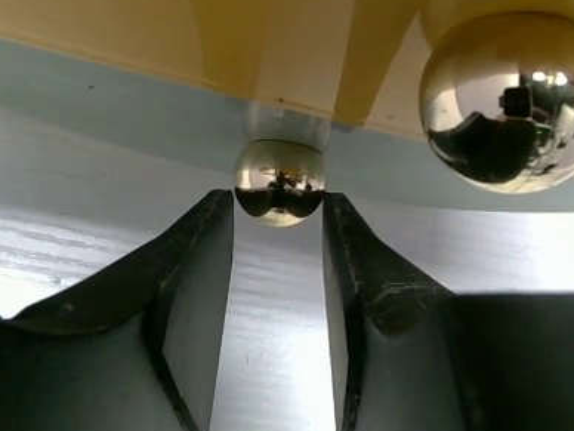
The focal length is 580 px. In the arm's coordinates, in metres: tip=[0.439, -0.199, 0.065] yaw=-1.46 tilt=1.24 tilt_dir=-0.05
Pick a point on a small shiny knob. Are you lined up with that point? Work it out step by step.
Small shiny knob: pixel (280, 174)
Where the gripper would land, going straight down: (275, 204)
Offset right in the image: about -0.006 m
Offset up in the image: about 0.004 m
Image right, in the arm's axes = (cos(yaw), sin(yaw)) = (cos(-1.46), sin(-1.46)) = (0.111, -0.994)
Image up, in the arm's axes = (-sin(yaw), cos(yaw)) = (0.994, 0.111)
Move = offset right * image right + offset up * image up = -0.006 * (0.111, -0.994) + 0.004 * (0.994, 0.111) = (0.003, 0.006) m
New position = tip + move = (0.439, -0.199) + (0.003, 0.006) = (0.442, -0.193) m
Length of the move = sqrt(0.003^2 + 0.006^2) = 0.007 m
Lined up (within 0.02 m)? 0.007 < 0.02, so yes
